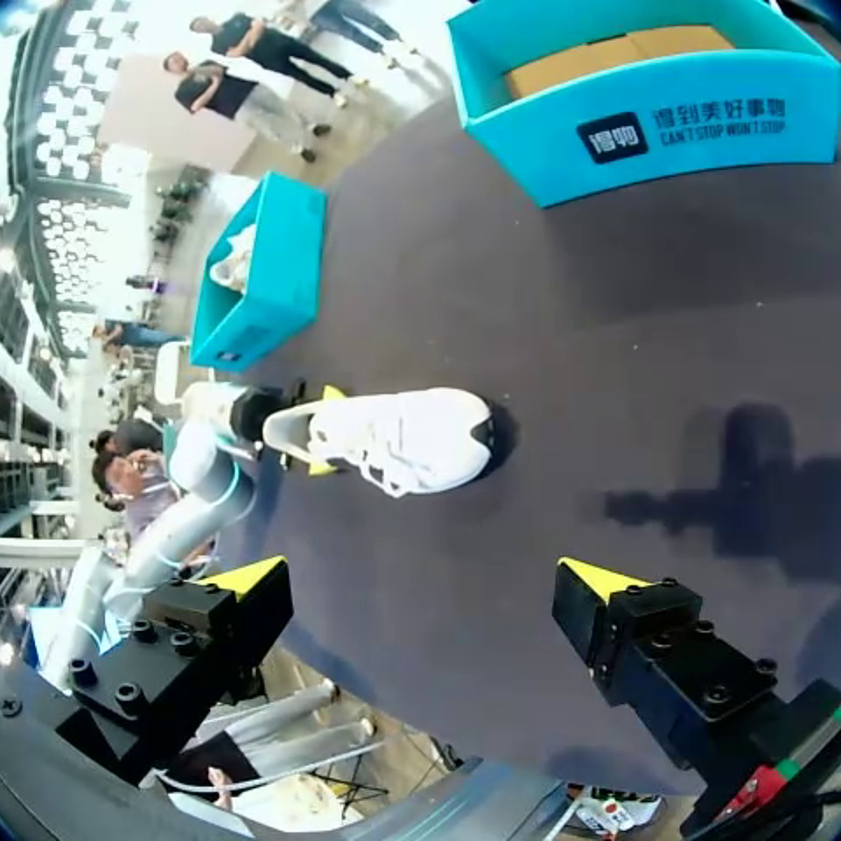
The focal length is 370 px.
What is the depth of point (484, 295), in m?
0.377
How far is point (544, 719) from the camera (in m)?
0.293
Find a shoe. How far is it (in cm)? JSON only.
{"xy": [412, 442], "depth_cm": 34.3}
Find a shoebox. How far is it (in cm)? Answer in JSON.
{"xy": [237, 328], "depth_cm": 58.7}
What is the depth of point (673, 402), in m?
0.250
